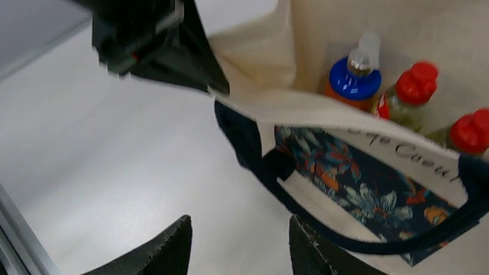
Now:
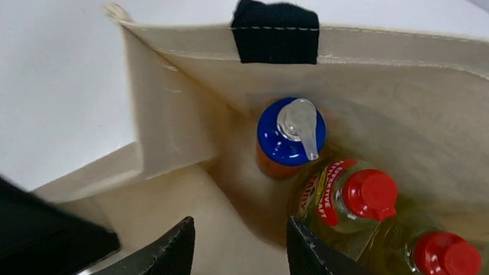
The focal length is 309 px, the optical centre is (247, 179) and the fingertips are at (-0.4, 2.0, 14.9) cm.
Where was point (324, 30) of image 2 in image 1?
out of view
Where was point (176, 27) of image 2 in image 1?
out of view
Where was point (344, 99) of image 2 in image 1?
[398, 54]
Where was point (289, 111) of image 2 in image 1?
[361, 40]
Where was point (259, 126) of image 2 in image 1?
[332, 69]
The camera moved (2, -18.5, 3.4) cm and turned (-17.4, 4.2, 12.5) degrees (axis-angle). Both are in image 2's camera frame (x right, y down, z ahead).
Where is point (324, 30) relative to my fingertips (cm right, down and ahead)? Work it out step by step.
In image 1: out of view, so can't triangulate
Depth ≈ 13.6 cm
Right of the camera = (x - centre x) × depth / focal length = (324 - 247) × 13.6 / 309 = 3.4 cm
Down from the camera = (y - centre y) × depth / focal length = (30 - 179) × 13.6 / 309 = -6.6 cm
From the fingertips = (right, down, depth) - fingertips = (3.4, -6.6, 13.6) - (-0.4, 2.0, 14.9) = (3.8, -8.6, -1.3) cm
Would the fingertips close on that exact spot? no
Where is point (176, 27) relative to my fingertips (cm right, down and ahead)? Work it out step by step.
In image 1: out of view, so can't triangulate
Depth ≈ 13.5 cm
Right of the camera = (x - centre x) × depth / focal length = (176 - 247) × 13.5 / 309 = -3.1 cm
Down from the camera = (y - centre y) × depth / focal length = (27 - 179) × 13.5 / 309 = -6.6 cm
From the fingertips = (right, down, depth) - fingertips = (-3.1, -6.6, 13.5) - (-0.4, 2.0, 14.9) = (-2.7, -8.6, -1.4) cm
Would the fingertips close on that exact spot? no
